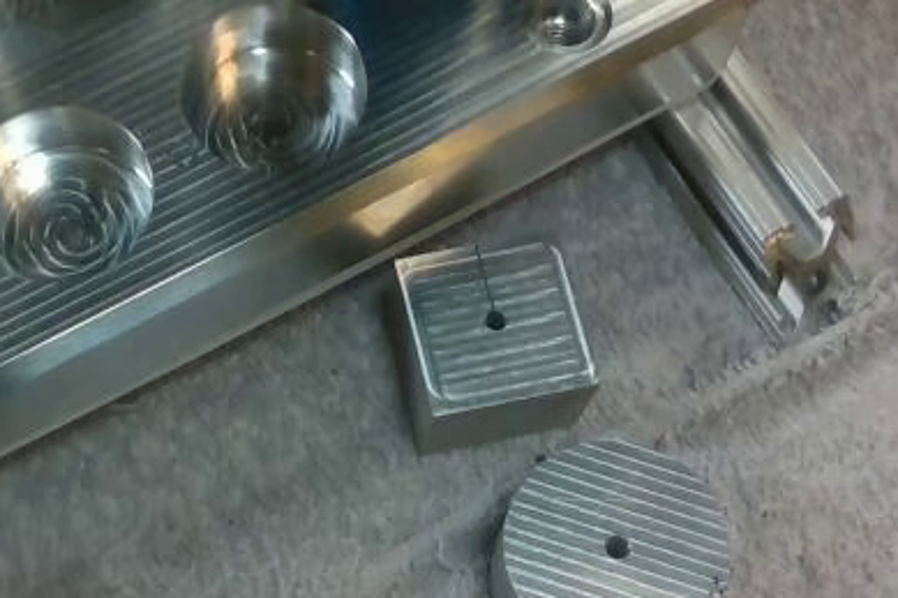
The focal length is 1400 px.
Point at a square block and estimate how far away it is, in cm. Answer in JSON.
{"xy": [495, 340], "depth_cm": 31.7}
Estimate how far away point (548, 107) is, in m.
0.309
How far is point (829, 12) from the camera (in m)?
0.374
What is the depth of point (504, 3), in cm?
30.9
